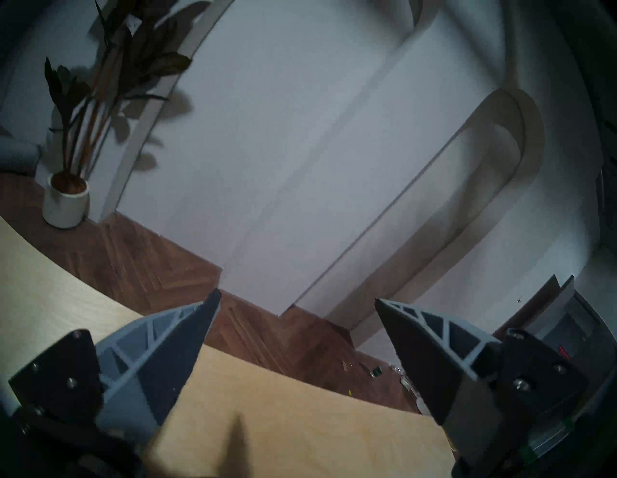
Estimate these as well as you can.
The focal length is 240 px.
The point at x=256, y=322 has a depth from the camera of 148.8 centimetres.
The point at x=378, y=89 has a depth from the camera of 103.5 centimetres.
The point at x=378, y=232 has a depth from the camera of 166.0 centimetres.
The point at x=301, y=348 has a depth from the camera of 158.1 centimetres.
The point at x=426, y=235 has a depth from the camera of 172.5 centimetres.
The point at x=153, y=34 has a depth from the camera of 74.8 centimetres.
